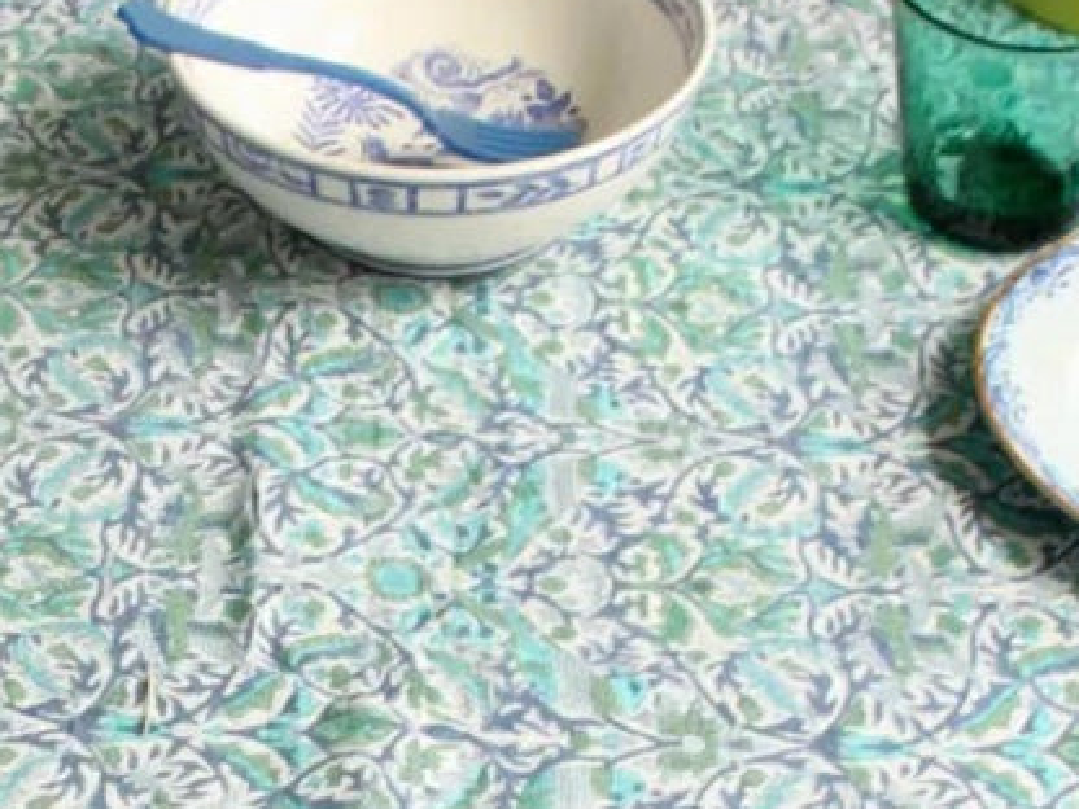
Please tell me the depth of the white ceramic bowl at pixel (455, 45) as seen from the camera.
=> 149 centimeters.
